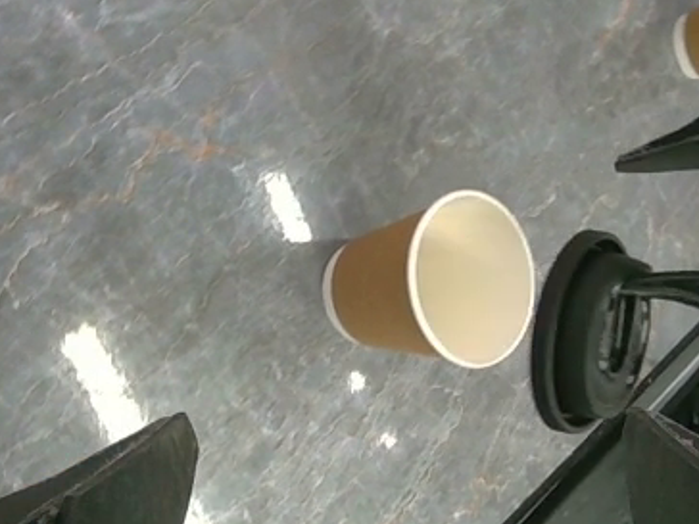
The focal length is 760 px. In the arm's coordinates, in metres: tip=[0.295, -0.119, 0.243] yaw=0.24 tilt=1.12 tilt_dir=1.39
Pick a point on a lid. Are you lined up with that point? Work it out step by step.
Lid: pixel (588, 338)
Where the gripper would land if it went straight down: (64, 412)
Gap right in the image ≈ 0.150 m
Gap up in the image ≈ 0.029 m
Image right, in the arm's axes = (cos(yaw), sin(yaw)) = (cos(0.24), sin(0.24)) = (0.971, 0.238)
Image up, in the arm's axes = (-sin(yaw), cos(yaw)) = (-0.238, 0.971)
Move = gap right * image right + gap up * image up = 0.150 * (0.971, 0.238) + 0.029 * (-0.238, 0.971) = (0.139, 0.064) m
Target = tip + move = (0.295, -0.119) + (0.139, 0.064) = (0.434, -0.055) m
Distance to move = sqrt(0.139^2 + 0.064^2) = 0.153 m
Lined up (within 0.02 m)? 0.153 >= 0.02, so no
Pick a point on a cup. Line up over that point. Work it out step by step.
Cup: pixel (438, 283)
Where the gripper would land if it went straight down: (64, 412)
Gap right in the image ≈ 0.178 m
Gap up in the image ≈ 0.069 m
Image right, in the arm's axes = (cos(yaw), sin(yaw)) = (cos(0.24), sin(0.24)) = (0.971, 0.238)
Image up, in the arm's axes = (-sin(yaw), cos(yaw)) = (-0.238, 0.971)
Move = gap right * image right + gap up * image up = 0.178 * (0.971, 0.238) + 0.069 * (-0.238, 0.971) = (0.156, 0.109) m
Target = tip + move = (0.295, -0.119) + (0.156, 0.109) = (0.451, -0.010) m
Distance to move = sqrt(0.156^2 + 0.109^2) = 0.190 m
Lined up before the move (within 0.02 m)? 0.190 >= 0.02, so no
